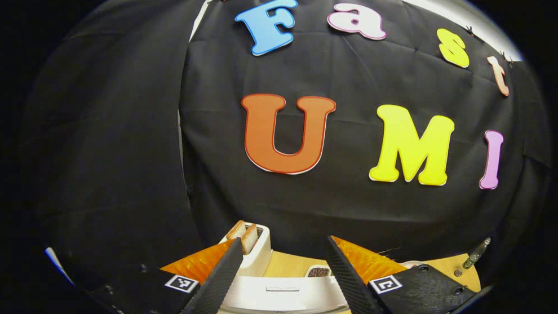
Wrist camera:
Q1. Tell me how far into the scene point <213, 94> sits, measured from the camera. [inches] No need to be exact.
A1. 24 in

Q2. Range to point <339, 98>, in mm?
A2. 531 mm

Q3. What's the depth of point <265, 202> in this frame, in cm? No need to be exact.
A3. 63 cm

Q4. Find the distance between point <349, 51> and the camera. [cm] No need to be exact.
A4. 49 cm

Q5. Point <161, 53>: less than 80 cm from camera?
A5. Yes

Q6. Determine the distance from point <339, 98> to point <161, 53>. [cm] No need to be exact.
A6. 68 cm

